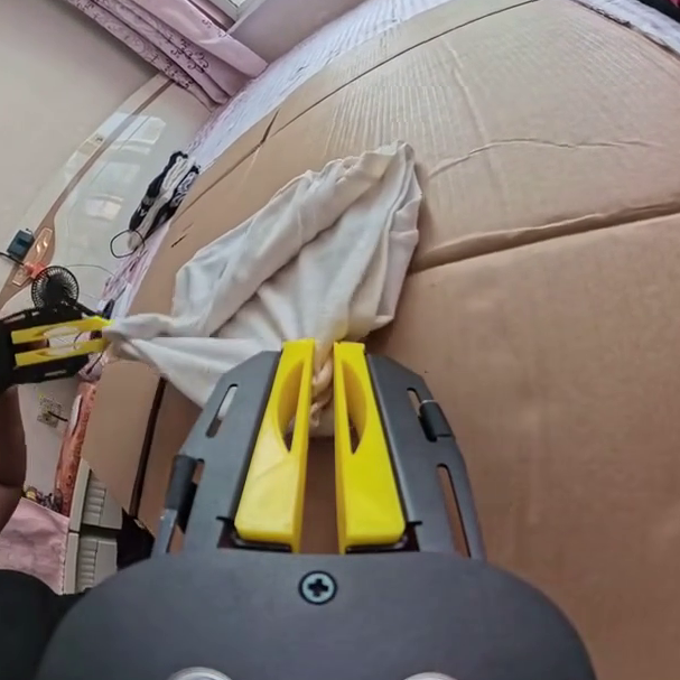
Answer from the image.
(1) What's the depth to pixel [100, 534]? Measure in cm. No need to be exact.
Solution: about 98cm
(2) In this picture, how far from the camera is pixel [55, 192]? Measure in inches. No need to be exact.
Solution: about 52in
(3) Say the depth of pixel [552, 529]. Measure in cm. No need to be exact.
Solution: about 13cm
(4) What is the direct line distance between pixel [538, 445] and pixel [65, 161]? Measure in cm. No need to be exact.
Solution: about 260cm
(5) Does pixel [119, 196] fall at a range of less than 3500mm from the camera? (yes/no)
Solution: yes
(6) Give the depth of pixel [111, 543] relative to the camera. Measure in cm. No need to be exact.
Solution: about 100cm
